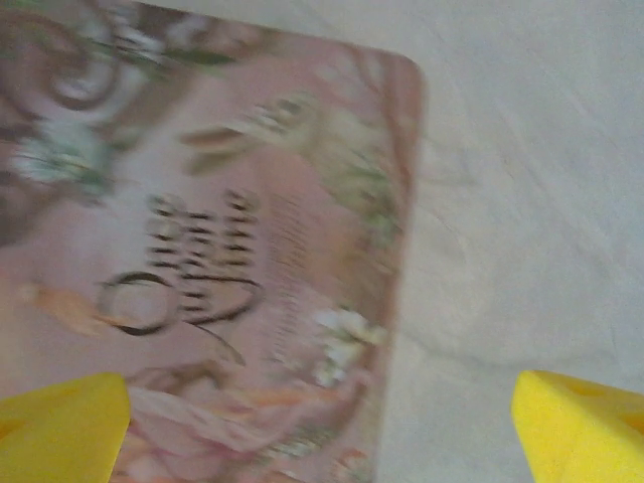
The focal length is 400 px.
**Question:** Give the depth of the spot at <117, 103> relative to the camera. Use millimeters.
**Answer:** The depth is 140 millimetres.

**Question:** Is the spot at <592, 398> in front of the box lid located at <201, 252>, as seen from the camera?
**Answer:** yes

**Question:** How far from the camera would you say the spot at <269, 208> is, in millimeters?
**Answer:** Close to 159 millimetres.

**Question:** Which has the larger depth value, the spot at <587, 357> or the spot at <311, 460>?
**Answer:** The spot at <587, 357> is more distant.

